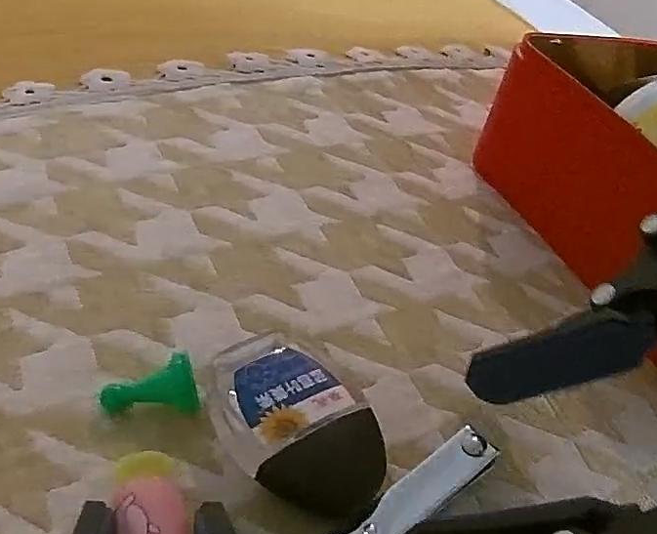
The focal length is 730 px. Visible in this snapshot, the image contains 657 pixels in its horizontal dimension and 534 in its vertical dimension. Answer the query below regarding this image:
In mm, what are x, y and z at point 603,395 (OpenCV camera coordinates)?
(97, 41, 239)

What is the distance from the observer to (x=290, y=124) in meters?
0.310

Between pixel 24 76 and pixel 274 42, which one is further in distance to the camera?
pixel 274 42

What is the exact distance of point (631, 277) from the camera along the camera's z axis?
0.628 ft

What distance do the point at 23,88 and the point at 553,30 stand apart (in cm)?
39.3

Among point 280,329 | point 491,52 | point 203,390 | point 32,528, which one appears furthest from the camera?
point 491,52

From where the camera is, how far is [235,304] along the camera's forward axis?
22.4 cm

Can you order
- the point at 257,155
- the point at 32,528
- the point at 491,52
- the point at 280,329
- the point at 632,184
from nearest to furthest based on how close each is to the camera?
the point at 32,528
the point at 280,329
the point at 632,184
the point at 257,155
the point at 491,52

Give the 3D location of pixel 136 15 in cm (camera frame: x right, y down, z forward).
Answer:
(-9.4, -13.4, 35.8)

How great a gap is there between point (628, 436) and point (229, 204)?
0.160m

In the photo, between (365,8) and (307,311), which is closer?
(307,311)

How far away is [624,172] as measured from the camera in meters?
0.257

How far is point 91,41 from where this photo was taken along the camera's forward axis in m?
0.328

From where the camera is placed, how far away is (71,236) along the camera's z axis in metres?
0.227

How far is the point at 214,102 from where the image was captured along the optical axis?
1.013 feet

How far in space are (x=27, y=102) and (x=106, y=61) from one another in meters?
0.052

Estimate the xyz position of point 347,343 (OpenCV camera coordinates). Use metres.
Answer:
(0.006, 0.023, 0.224)

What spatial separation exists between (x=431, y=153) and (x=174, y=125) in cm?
11.3

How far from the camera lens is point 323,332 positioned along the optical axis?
0.737ft

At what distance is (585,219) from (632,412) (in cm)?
7.8

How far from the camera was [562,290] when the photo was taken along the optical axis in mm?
275

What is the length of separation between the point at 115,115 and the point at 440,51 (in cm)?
20.9

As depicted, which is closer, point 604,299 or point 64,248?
point 604,299
